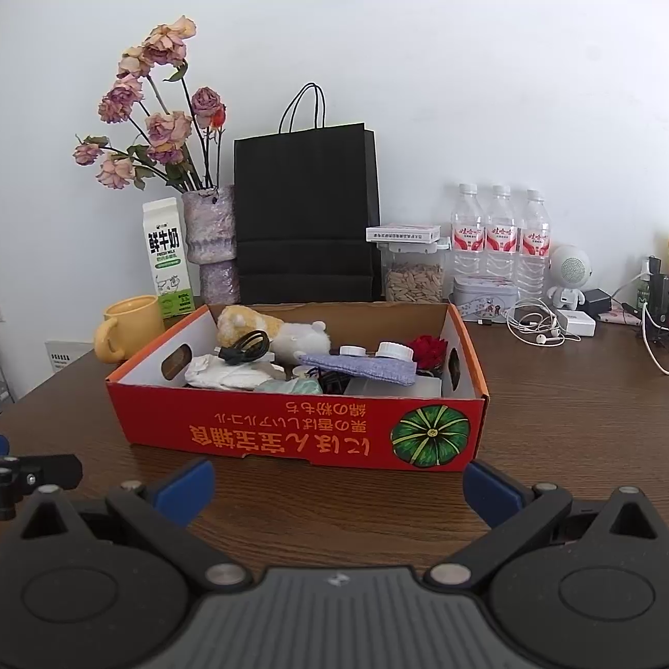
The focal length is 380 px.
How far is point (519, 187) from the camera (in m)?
0.589
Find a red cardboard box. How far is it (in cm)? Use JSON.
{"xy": [288, 427], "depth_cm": 28.9}
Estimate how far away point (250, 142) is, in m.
0.581
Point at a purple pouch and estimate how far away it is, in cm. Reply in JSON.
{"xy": [360, 368], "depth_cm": 30.9}
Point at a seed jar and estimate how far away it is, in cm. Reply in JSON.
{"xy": [414, 278], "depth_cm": 60.8}
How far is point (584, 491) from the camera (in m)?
0.252
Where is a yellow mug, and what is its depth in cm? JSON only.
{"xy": [131, 324], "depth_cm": 50.2}
